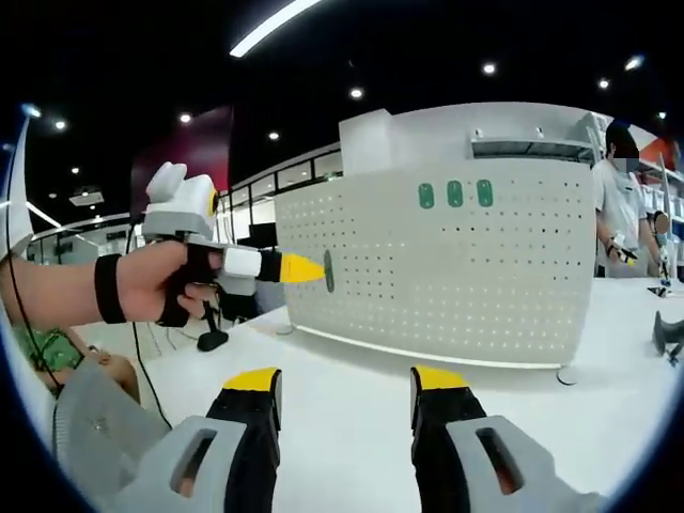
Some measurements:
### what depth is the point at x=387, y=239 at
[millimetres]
419 mm.

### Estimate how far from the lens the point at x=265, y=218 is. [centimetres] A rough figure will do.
494 cm.

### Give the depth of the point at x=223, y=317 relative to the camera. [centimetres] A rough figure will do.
264 cm.

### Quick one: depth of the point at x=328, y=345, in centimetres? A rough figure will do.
51 cm.

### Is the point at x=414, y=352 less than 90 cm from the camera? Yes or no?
Yes.

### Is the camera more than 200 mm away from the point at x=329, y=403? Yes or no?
Yes.

